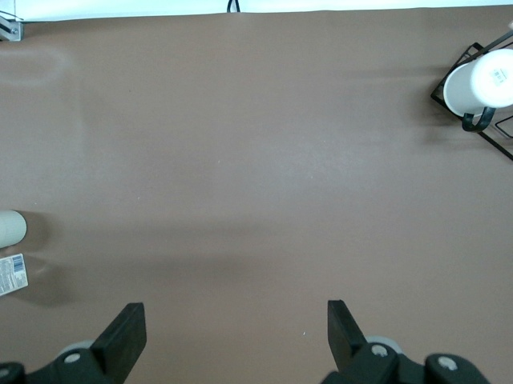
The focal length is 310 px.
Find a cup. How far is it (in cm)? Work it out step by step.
Location: (9, 229)
Edge pixels: (13, 210), (13, 245)
Apparent size = 245 − 210 = 35 px
True size ≈ 7.2 cm
Depth = focal length × true size ÷ apparent size = 310 × 7.2 ÷ 35 = 63.8 cm
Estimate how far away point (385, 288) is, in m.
0.63
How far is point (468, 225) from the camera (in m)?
0.62
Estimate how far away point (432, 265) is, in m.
0.62
